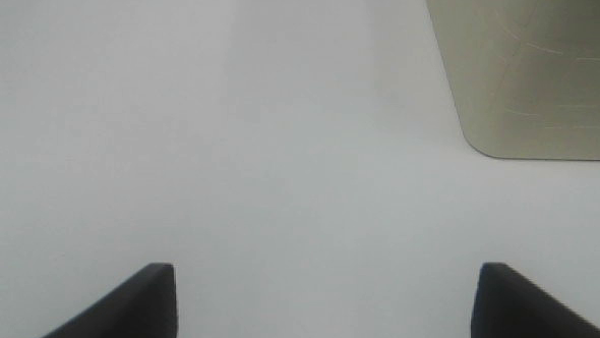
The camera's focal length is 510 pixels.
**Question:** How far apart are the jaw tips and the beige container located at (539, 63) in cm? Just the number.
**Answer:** 32.0

